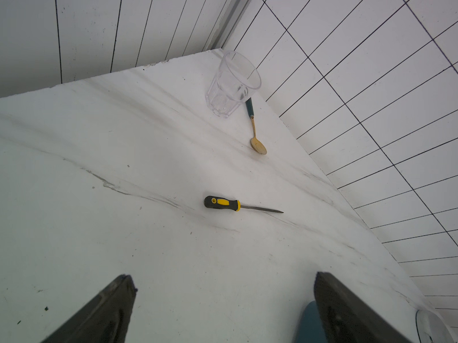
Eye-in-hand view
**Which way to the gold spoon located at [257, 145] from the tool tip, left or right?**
right

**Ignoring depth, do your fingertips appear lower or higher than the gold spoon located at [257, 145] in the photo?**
lower

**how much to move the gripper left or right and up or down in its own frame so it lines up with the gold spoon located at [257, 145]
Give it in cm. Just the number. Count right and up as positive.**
(8.6, -4.9)

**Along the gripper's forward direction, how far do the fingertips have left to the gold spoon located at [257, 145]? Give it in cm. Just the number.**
32.3

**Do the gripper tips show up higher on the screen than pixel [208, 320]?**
yes

